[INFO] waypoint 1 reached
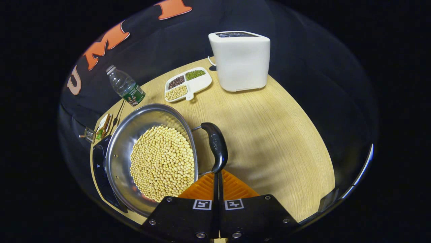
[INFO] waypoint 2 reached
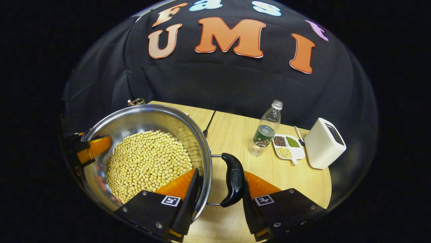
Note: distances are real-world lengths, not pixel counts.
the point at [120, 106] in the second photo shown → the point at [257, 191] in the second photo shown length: 1.082 meters
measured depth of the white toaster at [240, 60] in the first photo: 0.154 meters
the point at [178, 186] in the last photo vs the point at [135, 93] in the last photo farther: the point at [135, 93] in the last photo
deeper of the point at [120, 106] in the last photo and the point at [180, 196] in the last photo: the point at [120, 106] in the last photo
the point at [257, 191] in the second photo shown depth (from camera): 0.081 meters
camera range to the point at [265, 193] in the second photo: 0.076 meters
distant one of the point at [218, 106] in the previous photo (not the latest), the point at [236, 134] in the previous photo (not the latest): the point at [218, 106] in the previous photo (not the latest)
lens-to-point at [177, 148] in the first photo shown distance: 0.191 meters
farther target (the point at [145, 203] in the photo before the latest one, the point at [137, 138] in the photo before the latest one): the point at [137, 138] in the photo before the latest one
